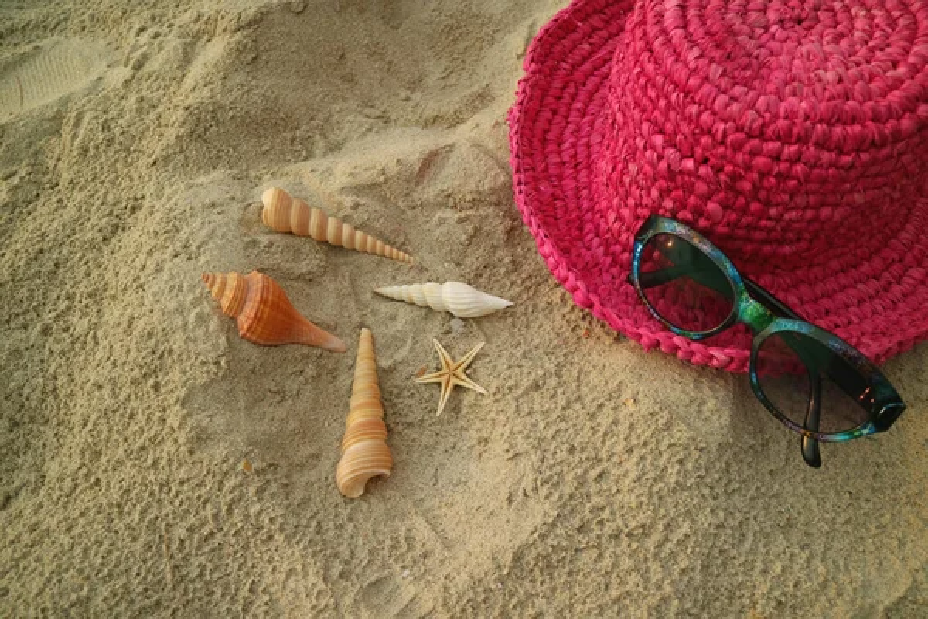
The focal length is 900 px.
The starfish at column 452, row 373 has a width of four centimetres.
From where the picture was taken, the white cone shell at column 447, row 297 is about forty-four centimetres away.
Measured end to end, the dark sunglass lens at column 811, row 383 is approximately five centimetres.
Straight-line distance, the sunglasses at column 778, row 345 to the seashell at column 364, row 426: eighteen centimetres.
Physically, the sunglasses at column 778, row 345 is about thirteen centimetres in length.
